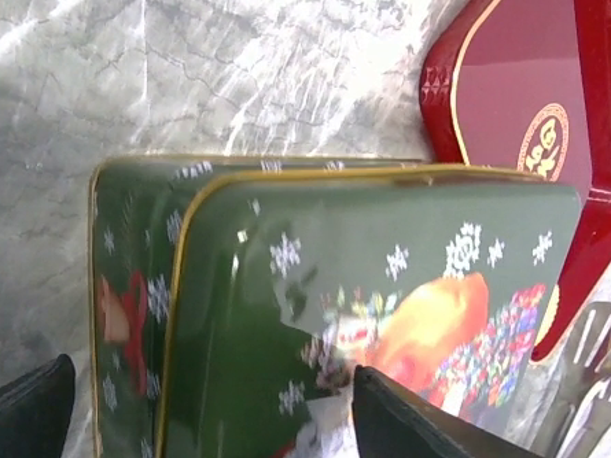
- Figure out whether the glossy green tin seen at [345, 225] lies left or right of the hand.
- right
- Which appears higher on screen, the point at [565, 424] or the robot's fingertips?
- the robot's fingertips
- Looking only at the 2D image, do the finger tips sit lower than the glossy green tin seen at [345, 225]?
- yes
